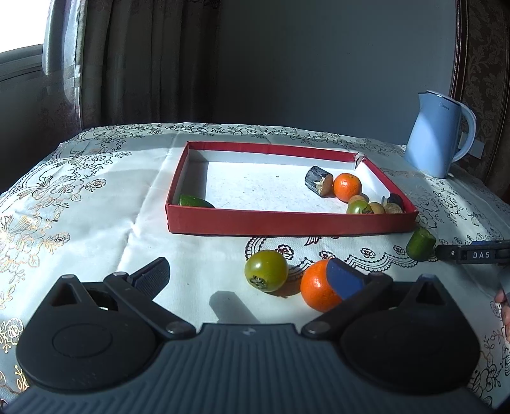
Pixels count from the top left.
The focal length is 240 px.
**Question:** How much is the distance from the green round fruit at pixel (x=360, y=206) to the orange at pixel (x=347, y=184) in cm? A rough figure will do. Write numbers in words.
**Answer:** six centimetres

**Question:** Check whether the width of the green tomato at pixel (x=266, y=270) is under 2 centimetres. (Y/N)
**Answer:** N

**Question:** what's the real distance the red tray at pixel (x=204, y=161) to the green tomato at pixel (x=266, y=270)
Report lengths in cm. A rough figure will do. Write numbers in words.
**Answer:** twenty-five centimetres

